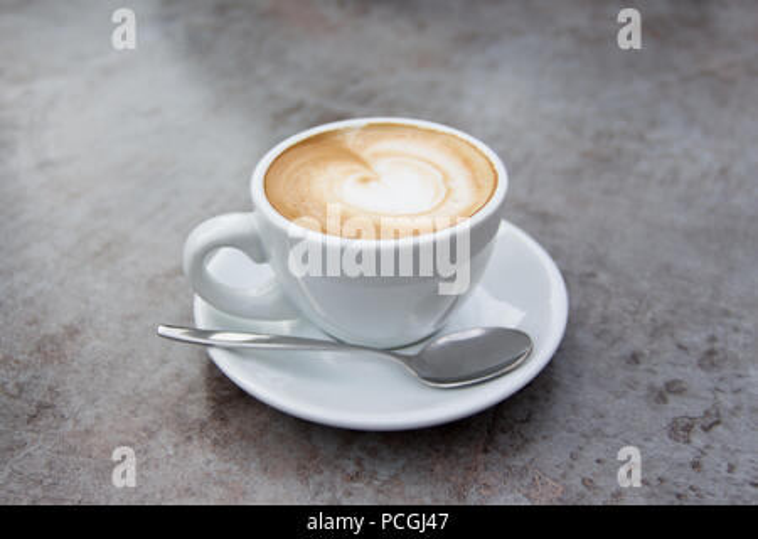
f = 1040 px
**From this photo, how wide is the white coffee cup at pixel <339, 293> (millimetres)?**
Best guess: 81 mm.

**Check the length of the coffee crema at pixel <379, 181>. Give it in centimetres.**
My estimate is 8.9 cm.

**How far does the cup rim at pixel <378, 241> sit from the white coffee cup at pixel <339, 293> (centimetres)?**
Close to 2.8 cm.

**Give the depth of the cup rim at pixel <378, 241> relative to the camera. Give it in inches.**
I'd say 14.1 in.

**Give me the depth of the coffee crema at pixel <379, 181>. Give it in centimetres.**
That's 40.2 cm.

